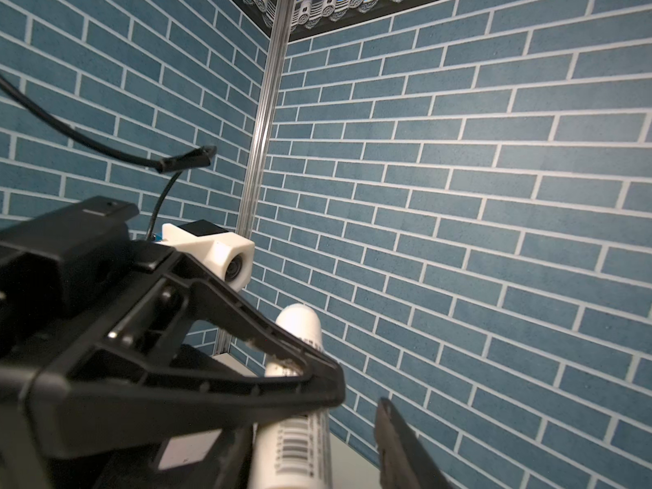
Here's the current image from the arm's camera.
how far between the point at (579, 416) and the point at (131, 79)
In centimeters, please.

It's about 89.9 cm.

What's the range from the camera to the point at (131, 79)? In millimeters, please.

About 518 mm.

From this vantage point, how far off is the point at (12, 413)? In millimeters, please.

52 mm or so.

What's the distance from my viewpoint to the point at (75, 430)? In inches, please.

Roughly 2.2 in from the viewpoint.

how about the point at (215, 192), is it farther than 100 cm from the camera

no

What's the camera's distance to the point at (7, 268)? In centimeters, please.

Its depth is about 5.7 cm.

